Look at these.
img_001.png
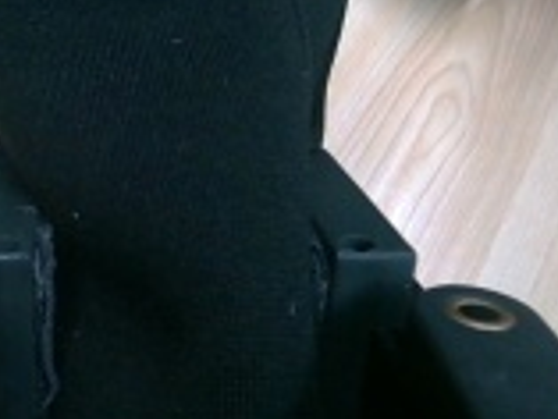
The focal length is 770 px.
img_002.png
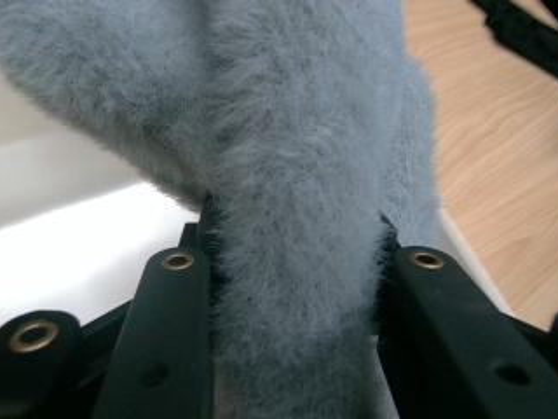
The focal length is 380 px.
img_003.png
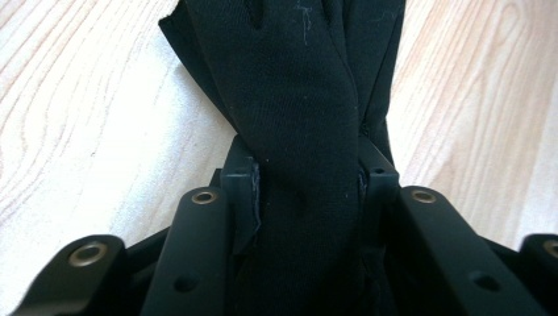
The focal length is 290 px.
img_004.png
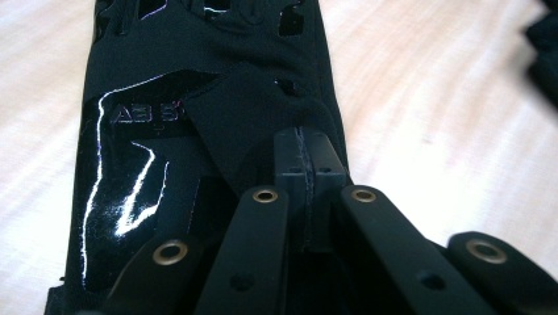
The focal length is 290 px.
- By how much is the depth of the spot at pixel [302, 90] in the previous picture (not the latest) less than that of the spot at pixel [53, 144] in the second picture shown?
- 16.5 cm
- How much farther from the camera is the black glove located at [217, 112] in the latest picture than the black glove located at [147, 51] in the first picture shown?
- 2.2 cm
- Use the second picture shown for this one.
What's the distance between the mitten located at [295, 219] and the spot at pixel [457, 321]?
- ~3.3 cm
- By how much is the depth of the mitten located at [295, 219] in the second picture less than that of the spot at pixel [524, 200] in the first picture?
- 21.3 cm
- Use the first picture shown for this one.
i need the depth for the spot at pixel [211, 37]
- ~8.3 cm
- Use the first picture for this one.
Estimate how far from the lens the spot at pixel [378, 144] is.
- ~27.4 cm
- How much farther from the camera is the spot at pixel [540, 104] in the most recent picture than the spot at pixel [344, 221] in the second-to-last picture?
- 5.7 cm
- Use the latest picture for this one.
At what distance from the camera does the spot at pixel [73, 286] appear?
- ~8.0 cm
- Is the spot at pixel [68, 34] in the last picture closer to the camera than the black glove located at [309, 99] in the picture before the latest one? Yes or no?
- no
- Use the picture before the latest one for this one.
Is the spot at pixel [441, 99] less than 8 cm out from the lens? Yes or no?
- no
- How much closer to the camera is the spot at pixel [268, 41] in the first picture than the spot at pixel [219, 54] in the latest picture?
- 2.7 cm
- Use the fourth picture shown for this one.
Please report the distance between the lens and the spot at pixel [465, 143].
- ~12.6 cm
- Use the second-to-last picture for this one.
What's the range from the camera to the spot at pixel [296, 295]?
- ~8.4 cm
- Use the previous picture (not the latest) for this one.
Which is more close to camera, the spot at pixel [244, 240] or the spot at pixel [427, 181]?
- the spot at pixel [244, 240]
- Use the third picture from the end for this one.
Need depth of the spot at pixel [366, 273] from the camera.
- ~7.9 cm
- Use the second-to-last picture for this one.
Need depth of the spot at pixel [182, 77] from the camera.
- ~11.8 cm
